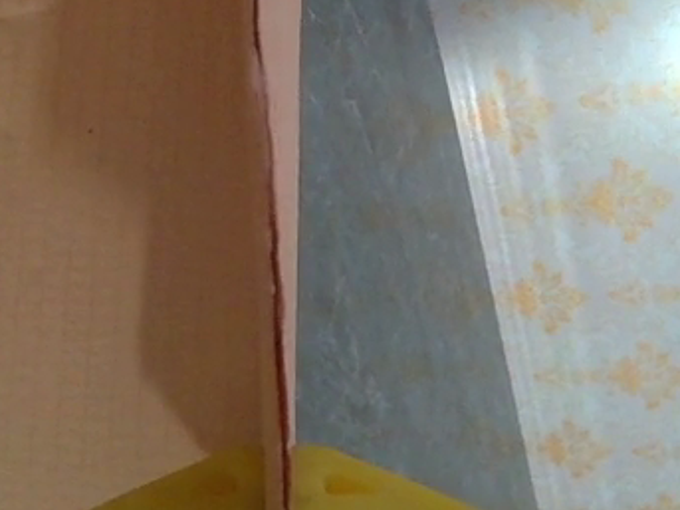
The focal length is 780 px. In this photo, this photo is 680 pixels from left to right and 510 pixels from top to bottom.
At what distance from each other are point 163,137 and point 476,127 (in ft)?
1.40

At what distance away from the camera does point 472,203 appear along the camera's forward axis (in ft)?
1.80

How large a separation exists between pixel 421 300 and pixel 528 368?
0.20 meters

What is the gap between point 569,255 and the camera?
54.8cm

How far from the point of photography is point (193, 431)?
0.371 ft

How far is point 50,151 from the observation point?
118mm

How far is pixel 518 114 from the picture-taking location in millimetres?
507

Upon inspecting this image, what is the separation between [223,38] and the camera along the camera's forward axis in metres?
0.12

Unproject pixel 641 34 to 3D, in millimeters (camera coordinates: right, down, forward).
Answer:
(176, -129, 457)

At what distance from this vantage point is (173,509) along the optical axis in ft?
0.25

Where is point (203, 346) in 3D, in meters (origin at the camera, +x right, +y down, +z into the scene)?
(-0.020, 0.013, 0.114)

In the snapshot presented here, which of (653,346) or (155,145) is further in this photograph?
(653,346)

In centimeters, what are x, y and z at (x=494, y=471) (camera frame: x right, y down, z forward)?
(10.7, 15.0, 56.3)

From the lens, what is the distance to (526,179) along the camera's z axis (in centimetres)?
53.0

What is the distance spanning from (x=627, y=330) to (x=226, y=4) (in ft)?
1.67

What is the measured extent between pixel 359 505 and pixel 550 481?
632mm

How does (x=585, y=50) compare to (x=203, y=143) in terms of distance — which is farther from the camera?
(x=585, y=50)

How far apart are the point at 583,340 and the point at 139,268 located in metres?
0.51

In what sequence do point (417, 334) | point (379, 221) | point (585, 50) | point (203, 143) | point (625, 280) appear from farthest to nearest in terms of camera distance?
point (625, 280), point (585, 50), point (417, 334), point (379, 221), point (203, 143)

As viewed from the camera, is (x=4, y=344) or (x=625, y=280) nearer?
(x=4, y=344)

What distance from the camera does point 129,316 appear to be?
0.12 m

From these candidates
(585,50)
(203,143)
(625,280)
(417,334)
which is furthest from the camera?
(625,280)
